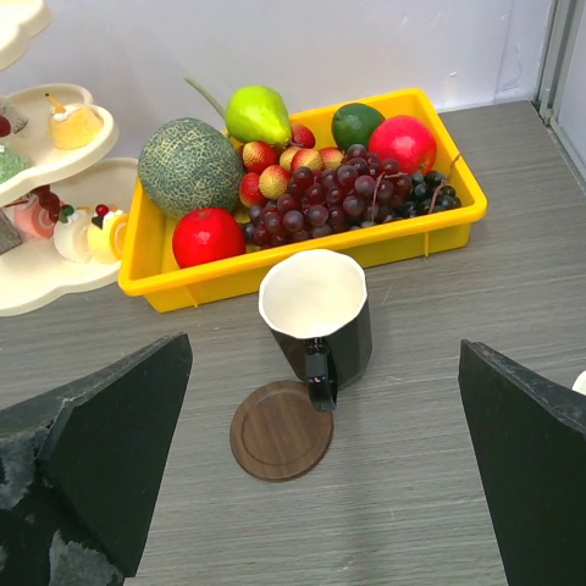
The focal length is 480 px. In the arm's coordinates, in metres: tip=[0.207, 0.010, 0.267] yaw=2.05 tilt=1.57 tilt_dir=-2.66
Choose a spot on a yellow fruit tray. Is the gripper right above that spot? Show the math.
Yellow fruit tray: pixel (161, 277)
Where the gripper would land: (388, 542)
Error right in the picture ≈ -0.197 m
Error up in the picture ≈ 0.225 m
Picture right, in the arm's axes = (cos(yaw), sin(yaw)) = (cos(2.05), sin(2.05)) = (-0.461, 0.887)
Picture up, in the arm's axes = (-sin(yaw), cos(yaw)) = (-0.887, -0.461)
Move = error right × picture right + error up × picture up = -0.197 × (-0.461, 0.887) + 0.225 × (-0.887, -0.461) = (-0.109, -0.278) m
New position = tip + move = (0.207, 0.010) + (-0.109, -0.278) = (0.098, -0.268) m
Distance to move = √((-0.109)² + (-0.278)²) = 0.299 m
Lined up (within 0.02 m)? 0.299 ≥ 0.02, so no
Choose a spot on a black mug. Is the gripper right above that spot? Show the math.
Black mug: pixel (313, 304)
Where the gripper would land: (388, 542)
Error right in the picture ≈ -0.042 m
Error up in the picture ≈ 0.156 m
Picture right, in the arm's axes = (cos(yaw), sin(yaw)) = (cos(2.05), sin(2.05)) = (-0.461, 0.887)
Picture up, in the arm's axes = (-sin(yaw), cos(yaw)) = (-0.887, -0.461)
Move = error right × picture right + error up × picture up = -0.042 × (-0.461, 0.887) + 0.156 × (-0.887, -0.461) = (-0.119, -0.109) m
New position = tip + move = (0.207, 0.010) + (-0.119, -0.109) = (0.088, -0.099) m
Distance to move = √((-0.119)² + (-0.109)²) = 0.161 m
Lined up (within 0.02 m)? 0.161 ≥ 0.02, so no
